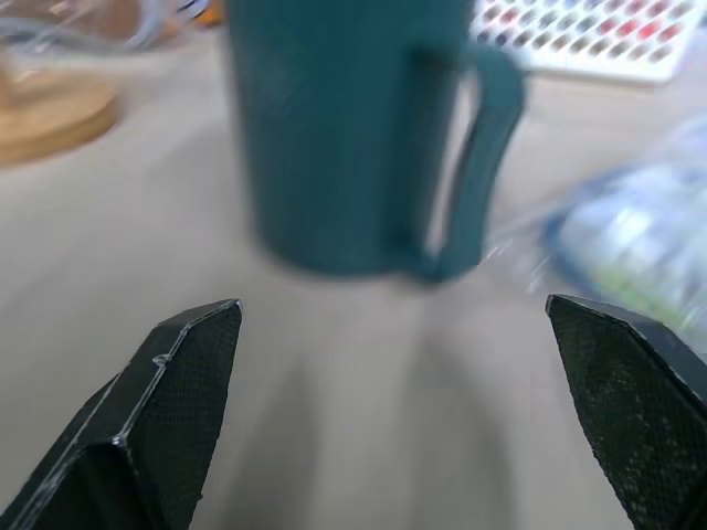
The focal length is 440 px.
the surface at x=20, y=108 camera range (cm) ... 24
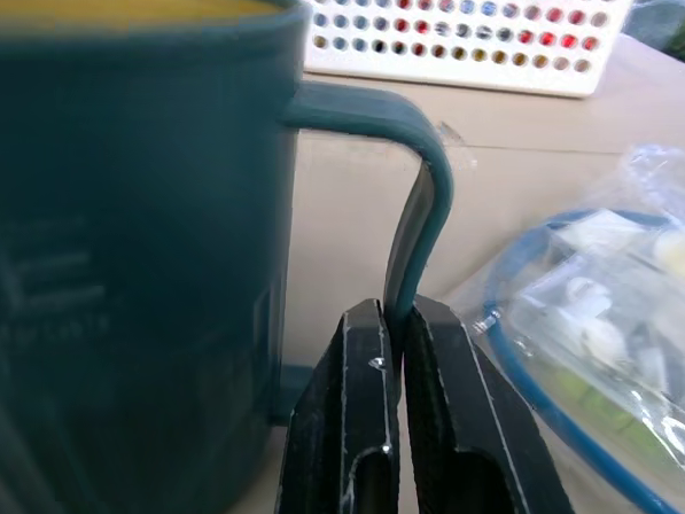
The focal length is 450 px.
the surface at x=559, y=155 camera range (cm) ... 27
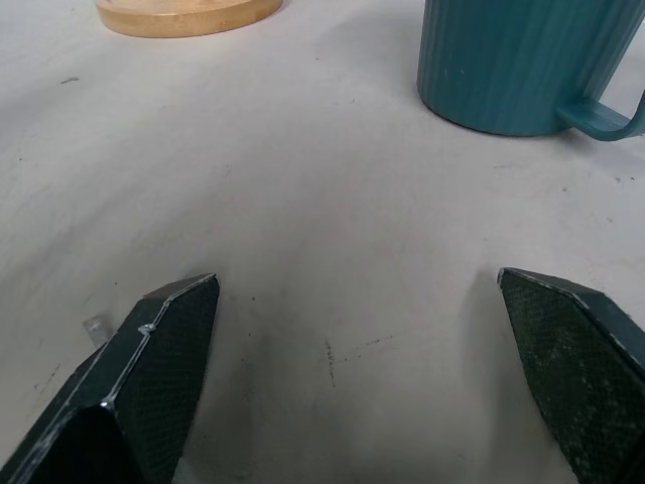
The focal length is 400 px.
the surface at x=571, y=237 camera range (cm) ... 12
